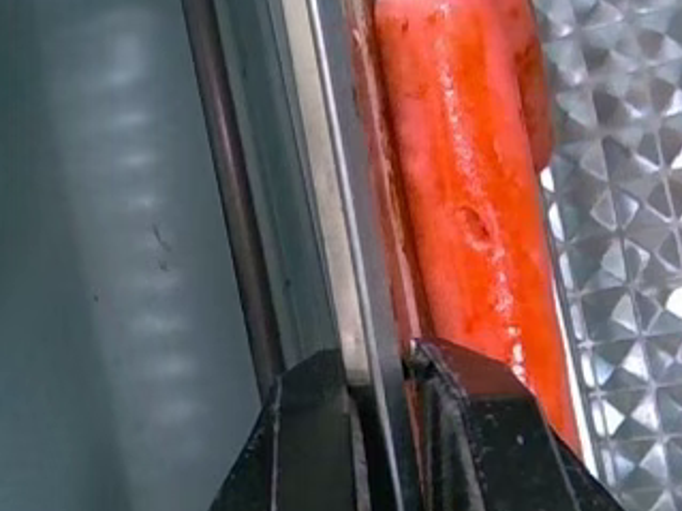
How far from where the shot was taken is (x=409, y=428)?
0.279 ft

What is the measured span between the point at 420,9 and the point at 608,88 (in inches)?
6.35

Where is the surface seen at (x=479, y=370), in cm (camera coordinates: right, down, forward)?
(1.3, 1.1, 8.2)

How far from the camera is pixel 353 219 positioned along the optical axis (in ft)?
0.293

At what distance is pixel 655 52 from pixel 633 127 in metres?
0.022

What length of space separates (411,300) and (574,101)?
179 millimetres

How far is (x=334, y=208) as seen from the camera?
0.090 meters

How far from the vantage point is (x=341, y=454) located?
0.069m

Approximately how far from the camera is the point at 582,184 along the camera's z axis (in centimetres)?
26.6

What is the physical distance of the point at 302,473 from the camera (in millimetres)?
68

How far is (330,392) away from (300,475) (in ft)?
0.039

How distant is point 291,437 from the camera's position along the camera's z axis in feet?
0.236

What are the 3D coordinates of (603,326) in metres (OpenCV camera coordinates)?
(0.079, 0.022, 0.257)

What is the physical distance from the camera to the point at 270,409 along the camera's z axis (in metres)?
0.077

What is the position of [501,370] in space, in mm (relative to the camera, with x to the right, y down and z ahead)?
(16, 11, 83)

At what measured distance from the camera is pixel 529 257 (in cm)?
11.6

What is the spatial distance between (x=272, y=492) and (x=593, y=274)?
212 mm
